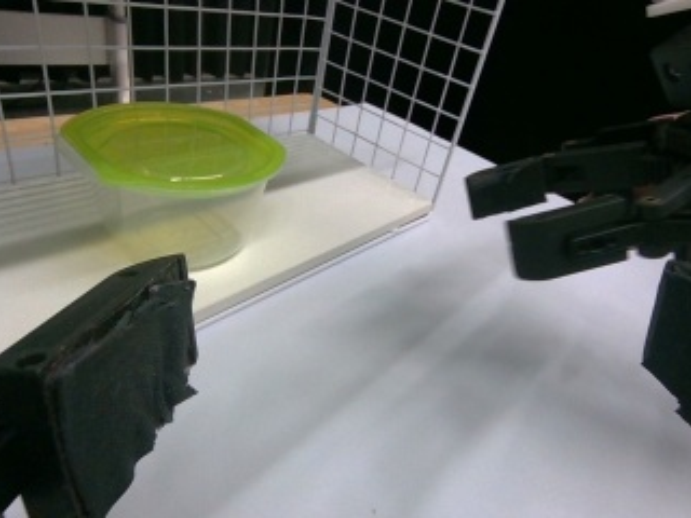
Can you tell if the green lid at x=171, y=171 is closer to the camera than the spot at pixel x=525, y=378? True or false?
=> True.
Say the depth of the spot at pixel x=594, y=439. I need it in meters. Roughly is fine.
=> ~0.24 m.
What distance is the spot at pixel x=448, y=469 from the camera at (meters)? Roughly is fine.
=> ~0.21 m.
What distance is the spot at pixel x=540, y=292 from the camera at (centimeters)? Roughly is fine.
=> ~35 cm.
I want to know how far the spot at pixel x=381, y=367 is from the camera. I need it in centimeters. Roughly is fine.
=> ~26 cm.
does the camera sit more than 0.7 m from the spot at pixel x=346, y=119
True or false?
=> False.
